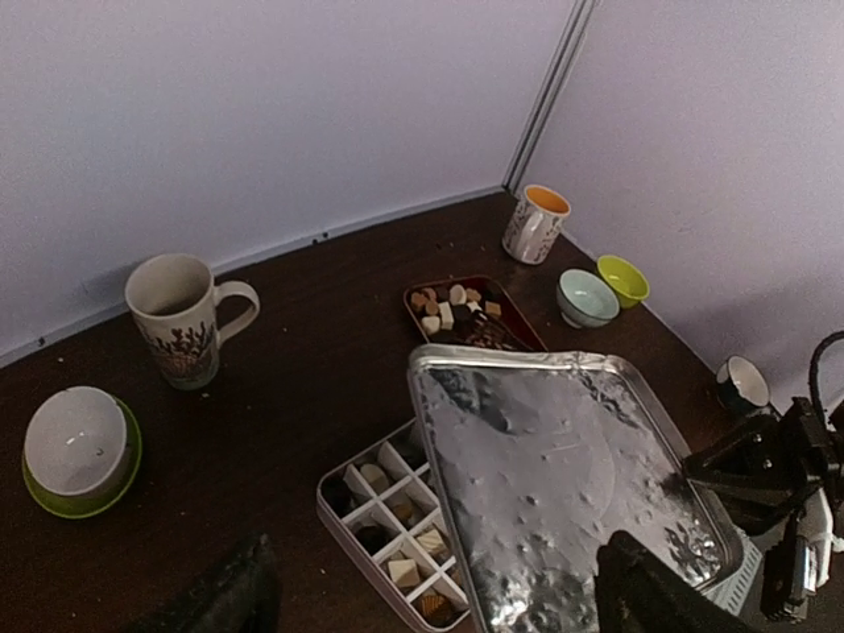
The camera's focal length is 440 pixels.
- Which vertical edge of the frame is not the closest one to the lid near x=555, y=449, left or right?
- left
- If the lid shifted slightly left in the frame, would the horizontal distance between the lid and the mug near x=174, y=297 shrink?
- yes
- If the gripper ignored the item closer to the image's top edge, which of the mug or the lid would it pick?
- the lid
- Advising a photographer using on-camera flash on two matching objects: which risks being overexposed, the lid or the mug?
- the lid
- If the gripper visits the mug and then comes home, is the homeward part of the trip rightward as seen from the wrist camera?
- yes
